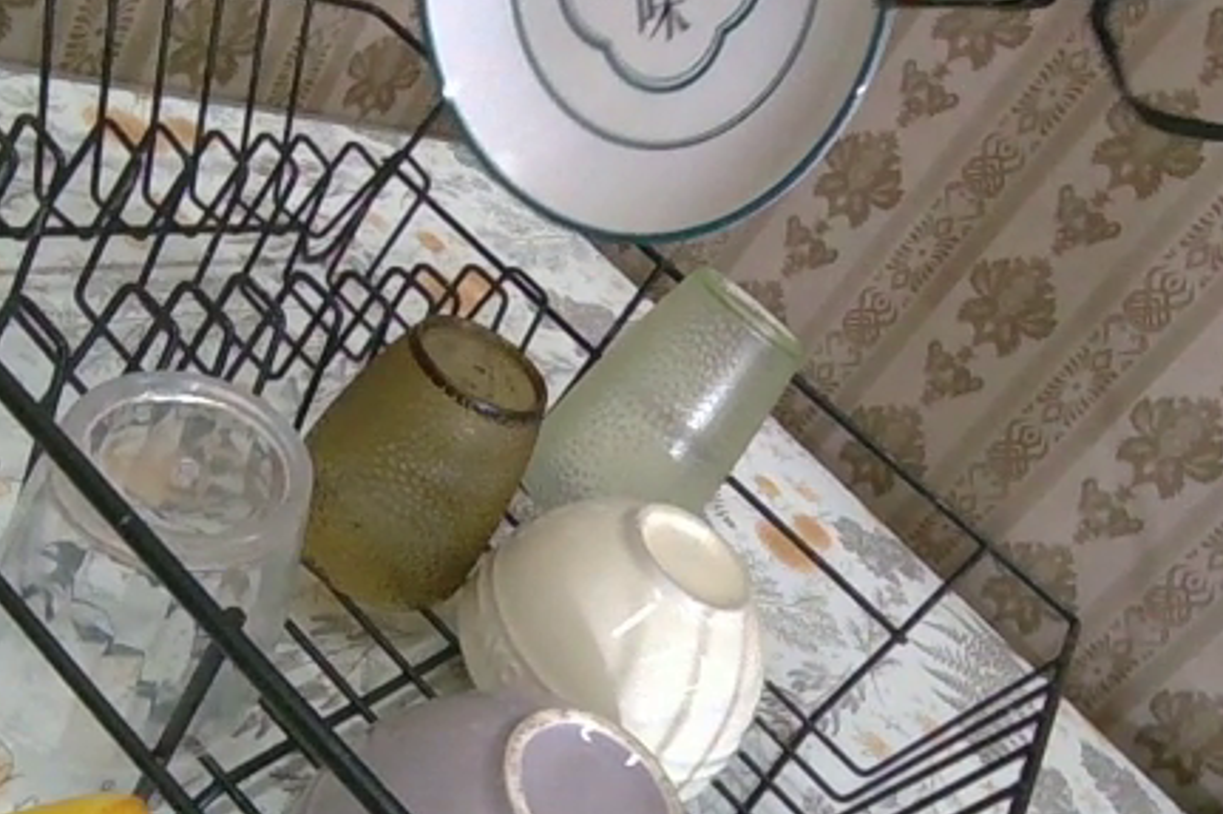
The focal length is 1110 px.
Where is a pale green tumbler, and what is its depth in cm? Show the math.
Location: (662, 395)
Edges: (589, 366), (735, 463)
Apparent size = √((735 - 589)² + (463 - 366)²) = 175 px
Real size ≈ 7.3 cm
Distance from the camera = focal length · real size / apparent size = 1110 · 7.3 / 175 = 46.3 cm
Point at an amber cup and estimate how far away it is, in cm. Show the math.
Location: (421, 460)
Edges: (339, 590), (490, 330)
Apparent size = √((490 - 339)² + (590 - 330)²) = 301 px
Real size ≈ 9.8 cm
Distance from the camera = focal length · real size / apparent size = 1110 · 9.8 / 301 = 36.1 cm
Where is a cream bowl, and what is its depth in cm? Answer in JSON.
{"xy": [617, 622], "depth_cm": 34.7}
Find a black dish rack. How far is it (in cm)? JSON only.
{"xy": [58, 580], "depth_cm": 23.9}
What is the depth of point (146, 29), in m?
0.617
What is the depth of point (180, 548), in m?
0.233
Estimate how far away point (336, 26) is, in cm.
71.7
